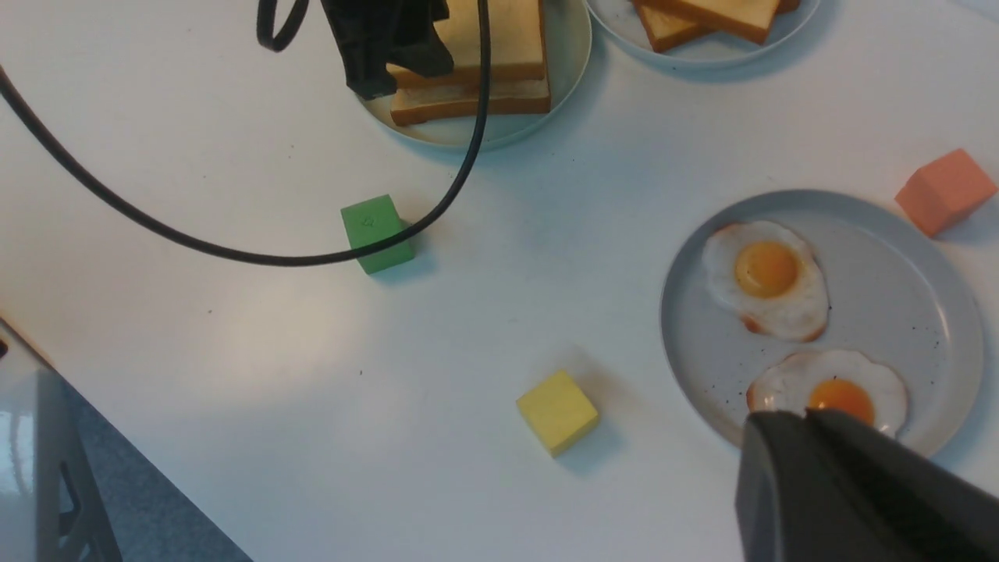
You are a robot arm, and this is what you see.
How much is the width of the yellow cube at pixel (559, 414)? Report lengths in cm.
The yellow cube at pixel (559, 414) measures 3.6cm across.
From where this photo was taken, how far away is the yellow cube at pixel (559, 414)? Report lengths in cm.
In this image, the depth of the yellow cube at pixel (559, 414) is roughly 40.5cm.
